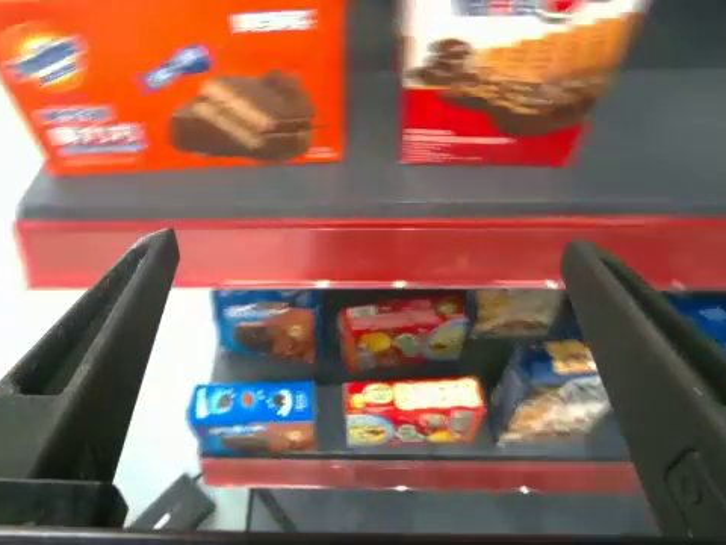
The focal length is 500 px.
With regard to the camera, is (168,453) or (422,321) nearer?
(422,321)

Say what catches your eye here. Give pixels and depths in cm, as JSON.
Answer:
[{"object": "orange box", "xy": [171, 84], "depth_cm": 22.9}]

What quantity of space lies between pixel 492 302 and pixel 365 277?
13.54 inches

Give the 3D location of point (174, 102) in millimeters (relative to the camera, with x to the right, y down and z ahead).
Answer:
(-91, -82, 237)

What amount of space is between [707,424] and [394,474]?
19.56 inches

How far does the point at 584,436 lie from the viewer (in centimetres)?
54.6

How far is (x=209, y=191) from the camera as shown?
0.849 feet

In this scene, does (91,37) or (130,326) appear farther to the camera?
(91,37)

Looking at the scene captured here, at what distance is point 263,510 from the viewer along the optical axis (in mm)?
809

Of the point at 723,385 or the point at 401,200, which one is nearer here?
the point at 723,385

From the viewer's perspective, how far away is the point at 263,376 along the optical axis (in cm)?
58.3

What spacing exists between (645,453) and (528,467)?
19.35 inches

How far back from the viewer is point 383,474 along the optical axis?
0.537 metres

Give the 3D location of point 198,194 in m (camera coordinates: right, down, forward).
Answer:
(-0.086, -0.041, 0.257)

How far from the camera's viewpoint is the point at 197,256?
0.253 m

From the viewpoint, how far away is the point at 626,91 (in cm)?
33.6

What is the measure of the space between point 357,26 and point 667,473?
14.46 inches

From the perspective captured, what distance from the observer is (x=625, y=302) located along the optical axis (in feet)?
0.337
